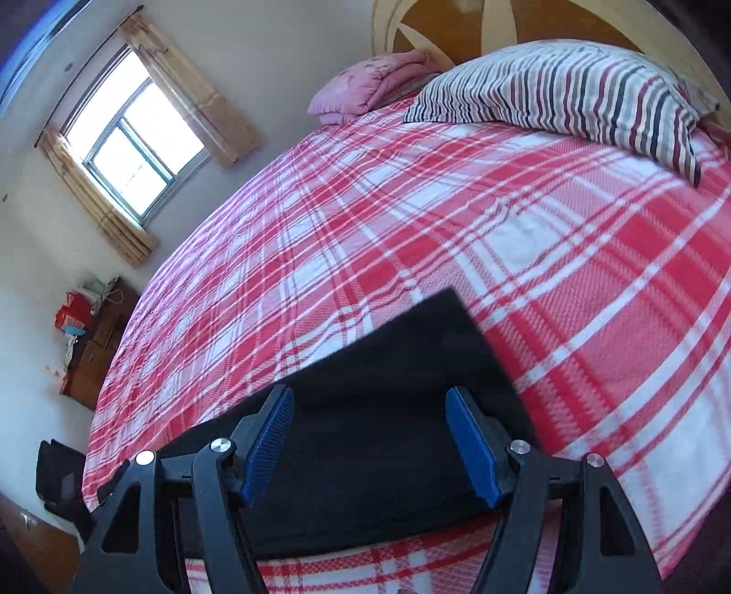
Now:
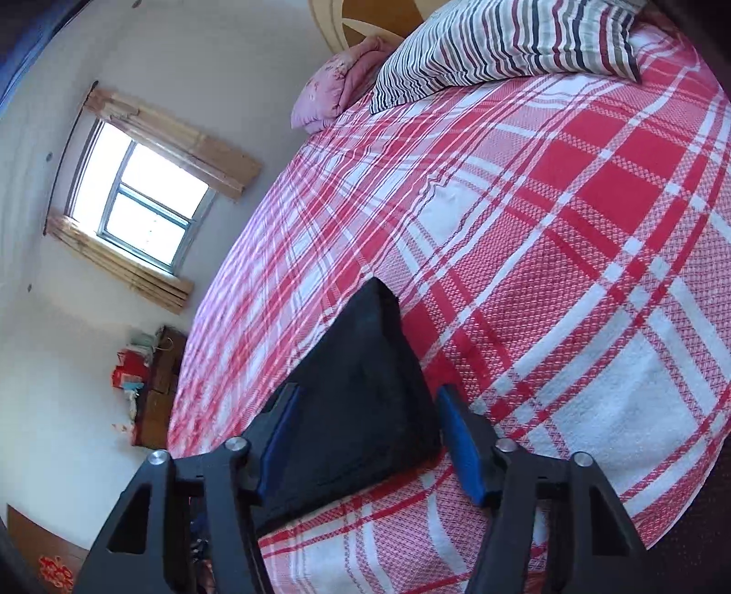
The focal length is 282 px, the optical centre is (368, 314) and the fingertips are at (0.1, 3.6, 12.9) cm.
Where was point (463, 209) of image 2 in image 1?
[541, 244]
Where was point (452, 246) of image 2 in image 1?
[529, 279]
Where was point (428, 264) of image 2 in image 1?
[500, 290]
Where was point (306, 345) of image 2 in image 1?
[308, 341]
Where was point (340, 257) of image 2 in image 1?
[358, 253]
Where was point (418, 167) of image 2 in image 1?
[471, 187]
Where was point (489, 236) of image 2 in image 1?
[576, 280]
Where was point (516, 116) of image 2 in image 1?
[592, 175]
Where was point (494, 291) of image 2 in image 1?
[593, 336]
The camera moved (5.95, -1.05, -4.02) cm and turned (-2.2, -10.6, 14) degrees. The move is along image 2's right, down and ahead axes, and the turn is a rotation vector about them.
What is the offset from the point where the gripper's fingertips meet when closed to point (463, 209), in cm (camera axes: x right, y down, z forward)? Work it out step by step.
Same point in image 1: (541, 244)
Lens distortion: too large to triangulate
Estimated depth ≈ 16.1 cm
Right of the camera ≈ 6.0 cm
Down from the camera ≈ -6.6 cm
Offset = (right, down, depth) − fingertips = (6.0, -6.6, 16.1) − (0.1, 3.6, 12.9) = (5.9, -10.2, 3.2) cm
Would closing now pinch that exact spot? no
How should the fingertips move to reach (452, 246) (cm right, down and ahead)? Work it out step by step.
Same point in image 1: (529, 279)
Lens distortion: too large to triangulate
Estimated depth ≈ 15.7 cm
Right of the camera ≈ 4.9 cm
Down from the camera ≈ -4.0 cm
Offset = (right, down, depth) − fingertips = (4.9, -4.0, 15.7) − (0.1, 3.6, 12.9) = (4.8, -7.6, 2.8) cm
Would closing now pinch that exact spot? no
